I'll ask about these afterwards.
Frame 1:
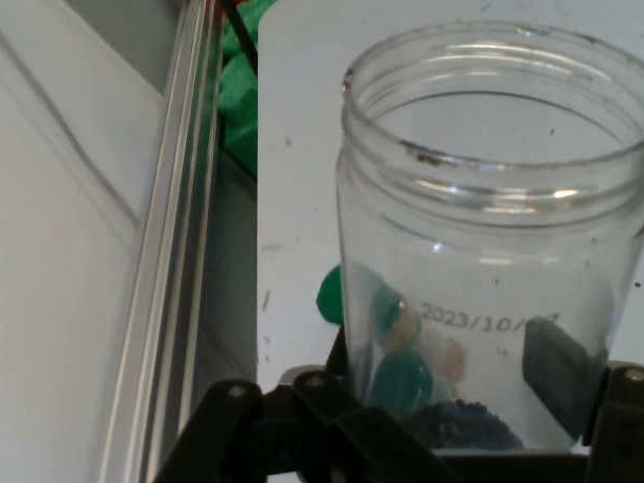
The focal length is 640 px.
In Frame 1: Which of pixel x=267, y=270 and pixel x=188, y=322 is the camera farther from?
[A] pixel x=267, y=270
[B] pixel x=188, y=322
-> [B] pixel x=188, y=322
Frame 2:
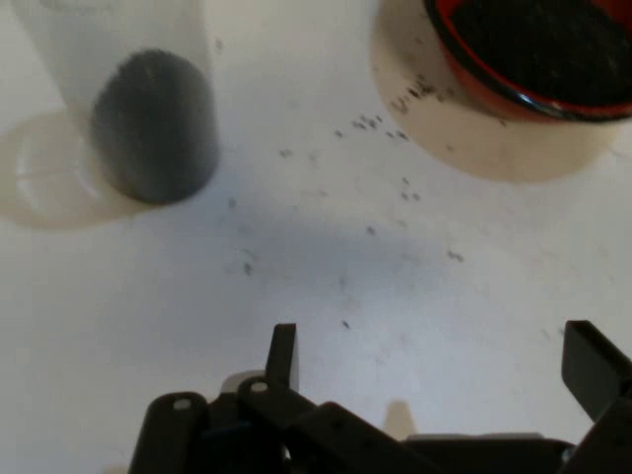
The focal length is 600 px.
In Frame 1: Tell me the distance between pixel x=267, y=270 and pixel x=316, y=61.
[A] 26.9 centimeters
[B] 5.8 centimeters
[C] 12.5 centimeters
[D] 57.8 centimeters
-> [A] 26.9 centimeters
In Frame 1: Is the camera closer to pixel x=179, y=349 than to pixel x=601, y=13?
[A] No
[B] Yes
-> [A] No
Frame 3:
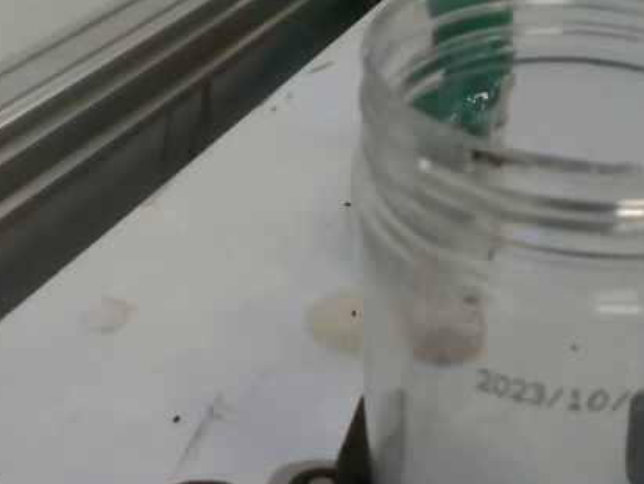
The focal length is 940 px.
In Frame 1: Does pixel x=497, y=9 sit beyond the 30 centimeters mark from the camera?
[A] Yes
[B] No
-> [A] Yes
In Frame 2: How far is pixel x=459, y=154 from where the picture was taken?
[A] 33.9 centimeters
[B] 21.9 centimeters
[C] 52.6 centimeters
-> [A] 33.9 centimeters
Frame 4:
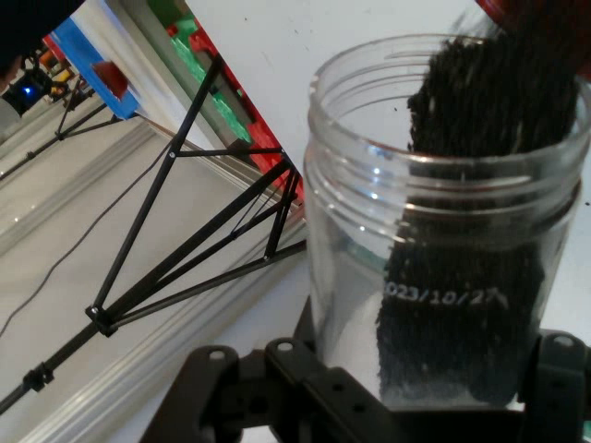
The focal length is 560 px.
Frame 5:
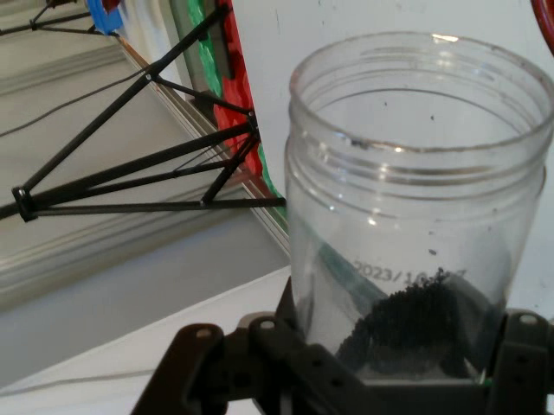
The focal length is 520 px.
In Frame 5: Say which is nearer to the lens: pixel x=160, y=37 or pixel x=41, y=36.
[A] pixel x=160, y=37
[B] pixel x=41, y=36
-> [A] pixel x=160, y=37
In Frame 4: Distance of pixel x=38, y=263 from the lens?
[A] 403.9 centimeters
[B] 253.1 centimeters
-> [B] 253.1 centimeters
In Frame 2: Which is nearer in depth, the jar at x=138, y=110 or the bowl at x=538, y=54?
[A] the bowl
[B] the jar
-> [B] the jar
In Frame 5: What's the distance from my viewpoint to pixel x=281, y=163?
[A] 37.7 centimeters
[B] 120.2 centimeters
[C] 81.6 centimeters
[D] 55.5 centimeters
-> [C] 81.6 centimeters
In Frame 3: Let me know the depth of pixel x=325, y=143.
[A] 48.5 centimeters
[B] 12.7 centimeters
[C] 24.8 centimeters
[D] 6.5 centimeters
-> [A] 48.5 centimeters
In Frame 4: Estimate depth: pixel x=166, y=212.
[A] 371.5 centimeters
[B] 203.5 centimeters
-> [B] 203.5 centimeters
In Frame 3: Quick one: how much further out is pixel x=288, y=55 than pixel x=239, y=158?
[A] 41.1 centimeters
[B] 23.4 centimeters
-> [A] 41.1 centimeters
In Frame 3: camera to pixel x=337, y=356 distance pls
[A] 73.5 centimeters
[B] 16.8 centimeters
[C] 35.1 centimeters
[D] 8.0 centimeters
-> [C] 35.1 centimeters
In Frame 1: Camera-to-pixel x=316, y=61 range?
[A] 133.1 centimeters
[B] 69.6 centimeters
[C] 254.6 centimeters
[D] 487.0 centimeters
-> [B] 69.6 centimeters
